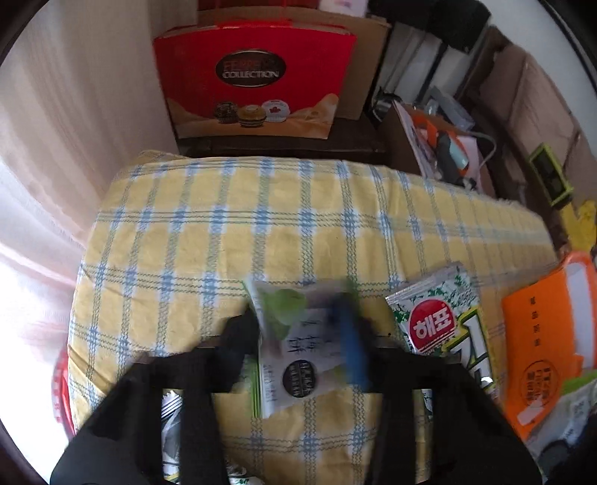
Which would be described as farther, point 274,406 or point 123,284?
point 123,284

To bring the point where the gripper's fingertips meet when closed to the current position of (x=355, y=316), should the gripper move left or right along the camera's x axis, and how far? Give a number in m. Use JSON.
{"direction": "right", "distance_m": 0.026}

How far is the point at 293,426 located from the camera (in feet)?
0.312

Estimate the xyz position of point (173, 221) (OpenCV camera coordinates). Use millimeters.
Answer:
(-84, -13, 141)

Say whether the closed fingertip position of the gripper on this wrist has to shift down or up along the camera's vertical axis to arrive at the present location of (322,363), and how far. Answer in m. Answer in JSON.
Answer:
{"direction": "down", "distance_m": 0.025}

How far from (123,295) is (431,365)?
169 mm

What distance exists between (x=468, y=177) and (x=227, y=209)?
2.143 ft

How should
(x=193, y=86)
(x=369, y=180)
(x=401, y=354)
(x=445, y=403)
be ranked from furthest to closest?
(x=193, y=86)
(x=369, y=180)
(x=401, y=354)
(x=445, y=403)

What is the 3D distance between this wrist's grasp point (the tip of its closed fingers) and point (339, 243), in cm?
4.6

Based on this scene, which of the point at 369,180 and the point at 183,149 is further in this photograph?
the point at 183,149

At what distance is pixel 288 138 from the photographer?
43.5 centimetres

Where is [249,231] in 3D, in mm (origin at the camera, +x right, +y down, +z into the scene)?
(-29, -5, 143)

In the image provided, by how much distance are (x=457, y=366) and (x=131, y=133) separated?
1.100 ft

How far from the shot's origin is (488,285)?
147 mm

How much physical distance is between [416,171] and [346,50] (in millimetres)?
263

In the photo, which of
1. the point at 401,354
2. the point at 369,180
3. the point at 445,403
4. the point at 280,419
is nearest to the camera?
the point at 445,403

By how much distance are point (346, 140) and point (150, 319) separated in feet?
1.584

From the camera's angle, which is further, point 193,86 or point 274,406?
point 193,86

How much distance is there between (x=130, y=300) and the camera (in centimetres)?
11.5

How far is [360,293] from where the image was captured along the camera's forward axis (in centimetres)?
13.3

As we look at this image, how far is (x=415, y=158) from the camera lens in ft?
1.302

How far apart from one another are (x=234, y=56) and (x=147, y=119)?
0.170m

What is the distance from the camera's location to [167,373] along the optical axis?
0.204ft

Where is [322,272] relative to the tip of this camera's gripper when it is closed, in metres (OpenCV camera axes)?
(0.016, -0.016, 0.006)

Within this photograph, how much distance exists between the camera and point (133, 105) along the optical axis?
18.1cm

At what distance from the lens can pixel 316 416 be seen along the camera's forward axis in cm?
9.9

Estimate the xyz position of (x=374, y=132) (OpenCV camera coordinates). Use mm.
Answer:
(189, -264, 495)
